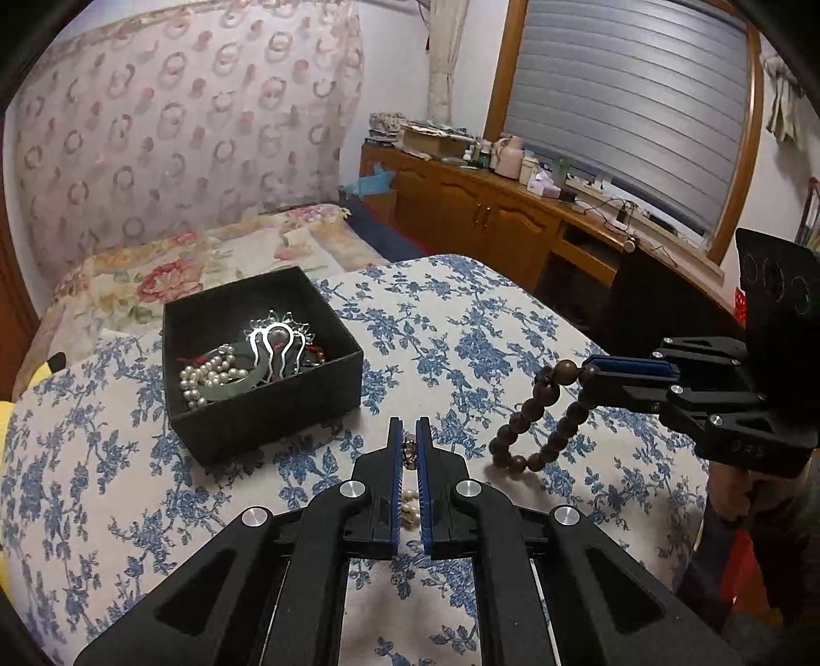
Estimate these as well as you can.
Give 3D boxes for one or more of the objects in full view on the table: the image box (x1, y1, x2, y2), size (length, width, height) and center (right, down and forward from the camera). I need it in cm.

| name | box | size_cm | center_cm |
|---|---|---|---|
| black box | [163, 267, 363, 465] | [13.6, 13.5, 5.6] | [-12.0, 1.6, 21.7] |

